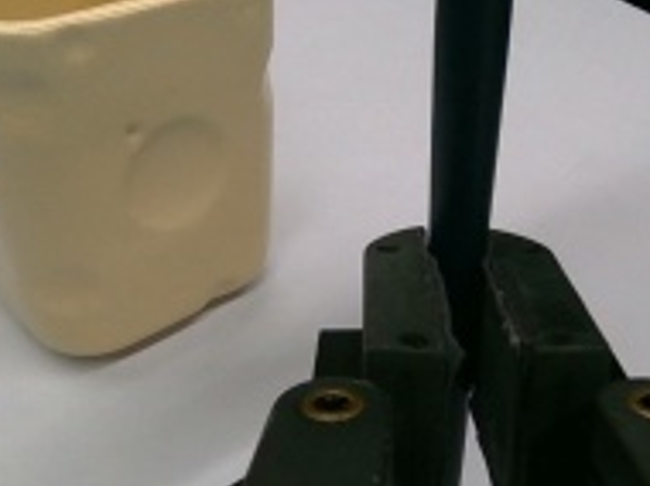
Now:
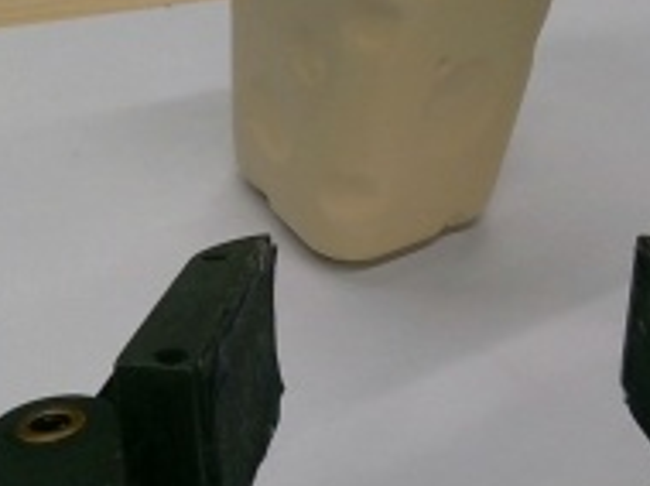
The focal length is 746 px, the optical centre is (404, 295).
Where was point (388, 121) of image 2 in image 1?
[80, 204]
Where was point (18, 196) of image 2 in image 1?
out of view
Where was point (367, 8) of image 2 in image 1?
[4, 82]
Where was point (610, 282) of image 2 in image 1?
hidden
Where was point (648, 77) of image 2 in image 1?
hidden
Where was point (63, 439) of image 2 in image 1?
on the gripper
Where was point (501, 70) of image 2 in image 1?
[222, 125]
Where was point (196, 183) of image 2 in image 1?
out of view
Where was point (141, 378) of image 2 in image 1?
on the gripper
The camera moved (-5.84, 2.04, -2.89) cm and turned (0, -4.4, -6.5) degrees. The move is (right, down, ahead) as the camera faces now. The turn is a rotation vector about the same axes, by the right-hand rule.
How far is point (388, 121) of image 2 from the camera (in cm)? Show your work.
In image 1: (80, 204)
Lens distortion: small
Without the rotation = (80, 204) rotated by (0, 4.4, 6.5) degrees = (158, 175)
Shift in x = 158 − 388 = -230 px
Pixels from centre = 158 − 404 = -246 px
Depth = (focal length × move right − pixels from centre × move ahead) ÷ shift = (746 × (-5.84) − (-246) × (-2.89)) ÷ (-230) = (-4356.64 − 710.94) ÷ (-230) = -5067.58 ÷ (-230) = 22.0 cm
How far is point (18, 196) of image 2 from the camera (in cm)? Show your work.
In image 1: out of view, so can't triangulate
Estimated depth ≈ 26.9 cm
